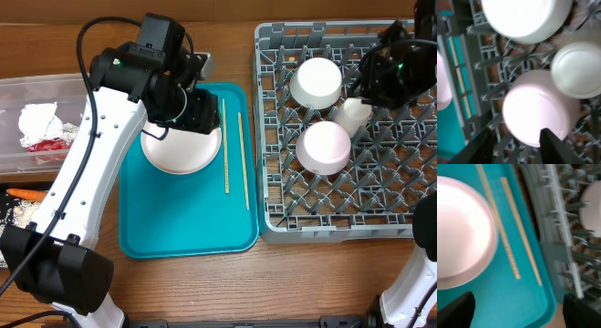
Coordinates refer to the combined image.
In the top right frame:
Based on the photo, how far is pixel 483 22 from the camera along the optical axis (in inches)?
10.94

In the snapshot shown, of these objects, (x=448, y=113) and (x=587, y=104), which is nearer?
(x=587, y=104)

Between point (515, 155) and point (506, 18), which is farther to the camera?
point (515, 155)

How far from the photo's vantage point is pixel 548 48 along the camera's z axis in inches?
9.89

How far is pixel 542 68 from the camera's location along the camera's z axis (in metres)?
0.255

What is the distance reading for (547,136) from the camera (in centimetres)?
7.8

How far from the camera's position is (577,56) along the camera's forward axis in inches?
5.36

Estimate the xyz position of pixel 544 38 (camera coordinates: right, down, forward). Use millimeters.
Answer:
(34, -59, 199)

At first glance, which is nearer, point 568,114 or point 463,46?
point 568,114

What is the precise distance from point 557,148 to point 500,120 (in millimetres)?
206

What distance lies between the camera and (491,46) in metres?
0.289

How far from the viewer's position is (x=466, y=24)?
0.888 feet

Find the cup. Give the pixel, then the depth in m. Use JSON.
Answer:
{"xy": [583, 68], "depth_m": 0.137}

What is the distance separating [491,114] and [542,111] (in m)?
0.172

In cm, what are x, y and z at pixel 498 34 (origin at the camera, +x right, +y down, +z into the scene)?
(-4.0, -9.1, 28.1)

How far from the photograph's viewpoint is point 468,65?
0.269 metres

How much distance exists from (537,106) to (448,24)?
0.192 metres

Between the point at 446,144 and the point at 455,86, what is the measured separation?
0.339 meters
